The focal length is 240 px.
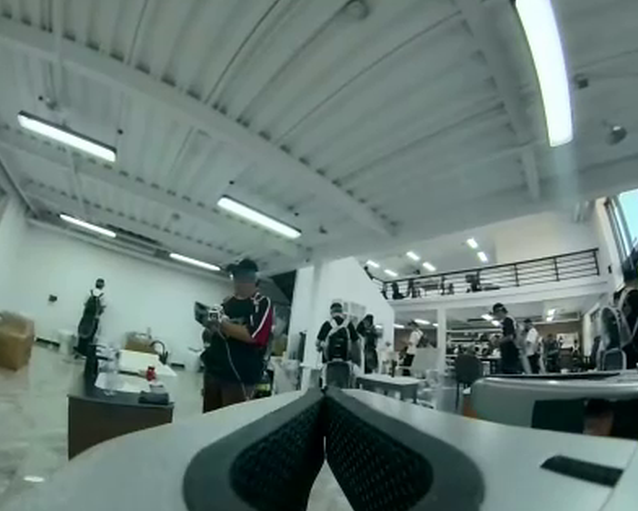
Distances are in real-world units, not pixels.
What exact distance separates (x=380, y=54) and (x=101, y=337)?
650.1 cm

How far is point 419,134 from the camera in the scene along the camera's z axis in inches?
76.09

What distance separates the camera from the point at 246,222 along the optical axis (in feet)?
12.991

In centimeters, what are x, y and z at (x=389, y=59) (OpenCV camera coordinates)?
(46.7, -129.8, 135.9)

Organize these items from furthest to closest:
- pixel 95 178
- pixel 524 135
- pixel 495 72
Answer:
pixel 95 178 → pixel 524 135 → pixel 495 72

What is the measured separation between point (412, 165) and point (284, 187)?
1491 millimetres

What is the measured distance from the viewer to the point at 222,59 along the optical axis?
4.678 ft

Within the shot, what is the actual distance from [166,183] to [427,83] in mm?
3184

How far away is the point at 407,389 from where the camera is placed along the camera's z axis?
8.518 ft

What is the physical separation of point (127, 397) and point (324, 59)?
223.3 cm

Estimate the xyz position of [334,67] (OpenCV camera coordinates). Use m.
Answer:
(0.109, -1.297, 1.470)

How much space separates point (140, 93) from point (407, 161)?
238.6 centimetres

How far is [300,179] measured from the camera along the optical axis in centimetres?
248.0

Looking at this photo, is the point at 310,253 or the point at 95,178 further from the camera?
the point at 310,253

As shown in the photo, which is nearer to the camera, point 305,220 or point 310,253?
point 305,220

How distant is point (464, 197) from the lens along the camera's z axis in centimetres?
266.5

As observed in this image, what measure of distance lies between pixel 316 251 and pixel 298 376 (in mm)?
2224

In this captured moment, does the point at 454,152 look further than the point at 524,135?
Yes

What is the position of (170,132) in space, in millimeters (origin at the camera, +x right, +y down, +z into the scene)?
(-1480, -1247, 2108)

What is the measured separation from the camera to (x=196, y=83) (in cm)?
160.6

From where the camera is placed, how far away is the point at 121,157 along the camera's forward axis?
243.2cm

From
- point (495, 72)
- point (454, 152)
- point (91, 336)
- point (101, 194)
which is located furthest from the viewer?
point (91, 336)

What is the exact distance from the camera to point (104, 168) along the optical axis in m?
2.614
